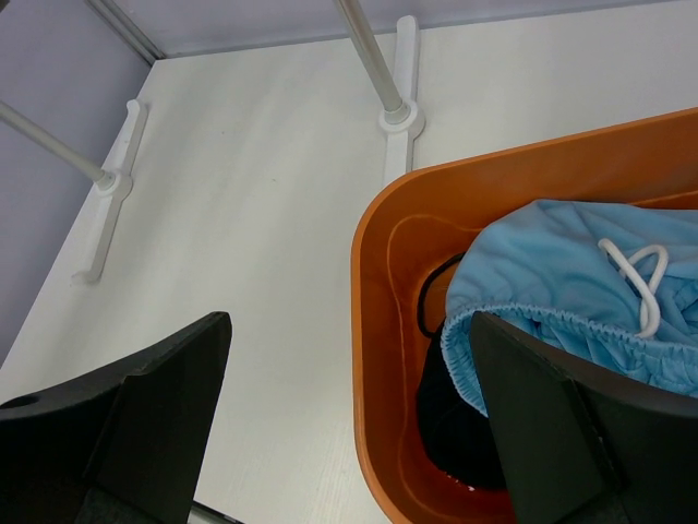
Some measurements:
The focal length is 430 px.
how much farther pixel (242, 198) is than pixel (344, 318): 13 cm
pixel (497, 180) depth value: 36 cm
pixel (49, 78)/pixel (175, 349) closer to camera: pixel (175, 349)
